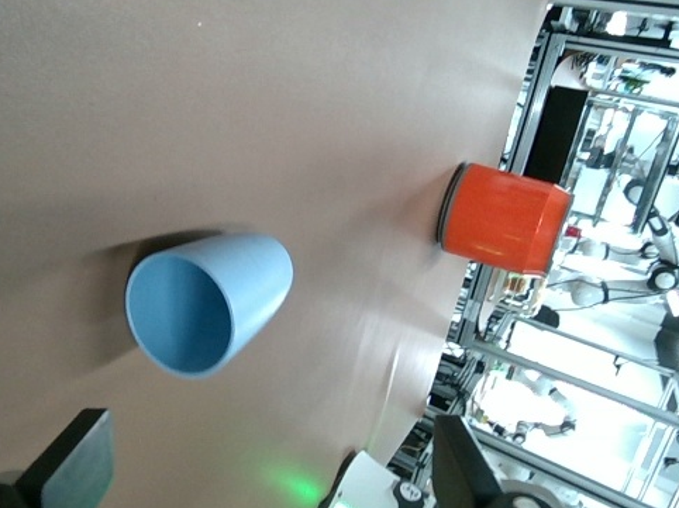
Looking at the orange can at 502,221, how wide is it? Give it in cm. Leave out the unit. 20.0
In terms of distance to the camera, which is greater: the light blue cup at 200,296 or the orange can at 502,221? orange can
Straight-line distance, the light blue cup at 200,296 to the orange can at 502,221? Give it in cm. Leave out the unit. 71.4
